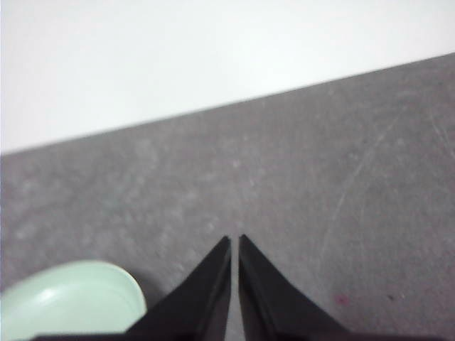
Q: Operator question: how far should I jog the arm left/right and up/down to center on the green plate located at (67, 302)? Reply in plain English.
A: I'd say 16.6 cm left and 16.7 cm down.
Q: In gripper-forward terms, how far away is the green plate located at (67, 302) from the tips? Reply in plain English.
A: Approx. 14.7 cm.
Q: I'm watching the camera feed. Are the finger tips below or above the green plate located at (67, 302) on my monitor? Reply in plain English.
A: In the camera image, the finger tips are above the green plate located at (67, 302).
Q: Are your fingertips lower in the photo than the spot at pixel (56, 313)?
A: No.
